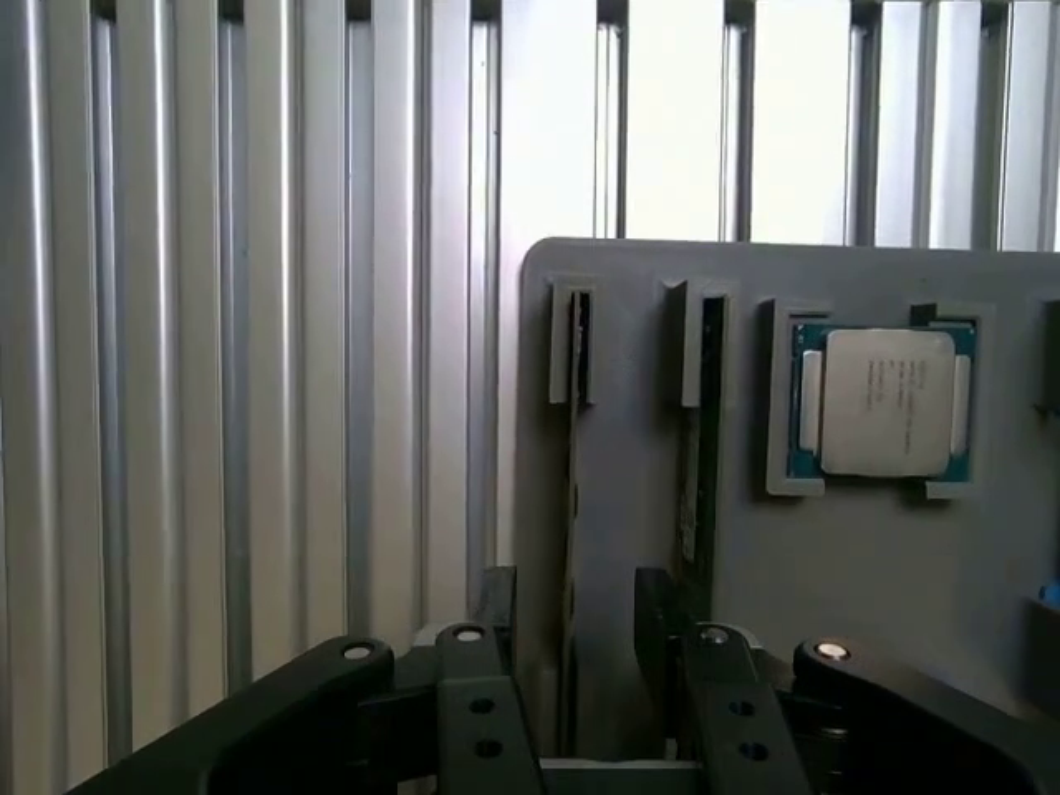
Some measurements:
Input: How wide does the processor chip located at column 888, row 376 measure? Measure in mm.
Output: The span of the processor chip located at column 888, row 376 from edge to edge is 38mm.
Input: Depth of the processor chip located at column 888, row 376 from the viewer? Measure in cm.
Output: Along the camera's viewing axis, the processor chip located at column 888, row 376 is 18.7cm out.
